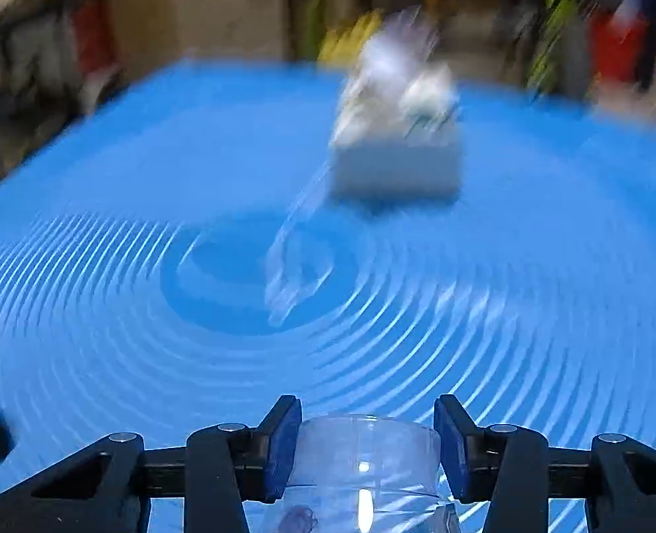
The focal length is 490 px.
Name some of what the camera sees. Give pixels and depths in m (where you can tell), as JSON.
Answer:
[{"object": "blue mat", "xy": [537, 306], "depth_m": 0.270}, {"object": "clear plastic cup", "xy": [364, 475]}]

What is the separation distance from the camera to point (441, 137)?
331 millimetres

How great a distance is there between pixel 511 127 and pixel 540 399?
309 millimetres

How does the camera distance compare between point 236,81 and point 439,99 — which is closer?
point 439,99

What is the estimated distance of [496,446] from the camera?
0.092 meters

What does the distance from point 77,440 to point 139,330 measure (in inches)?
3.05

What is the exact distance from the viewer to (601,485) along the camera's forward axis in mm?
71

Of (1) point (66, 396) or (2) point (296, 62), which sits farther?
(2) point (296, 62)

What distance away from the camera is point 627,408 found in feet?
0.695

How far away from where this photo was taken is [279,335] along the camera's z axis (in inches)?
10.59

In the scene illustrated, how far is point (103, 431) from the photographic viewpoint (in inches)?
8.87

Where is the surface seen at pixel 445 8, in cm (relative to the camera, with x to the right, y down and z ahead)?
(47.1, -109.1, 185.2)

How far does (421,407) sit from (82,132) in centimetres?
50.0

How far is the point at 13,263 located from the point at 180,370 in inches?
7.94

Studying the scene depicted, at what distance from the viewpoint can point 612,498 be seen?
0.063m

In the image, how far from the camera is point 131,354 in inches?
10.39

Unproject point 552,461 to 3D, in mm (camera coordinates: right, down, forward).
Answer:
(43, 37, 84)

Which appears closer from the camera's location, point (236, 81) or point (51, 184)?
point (51, 184)
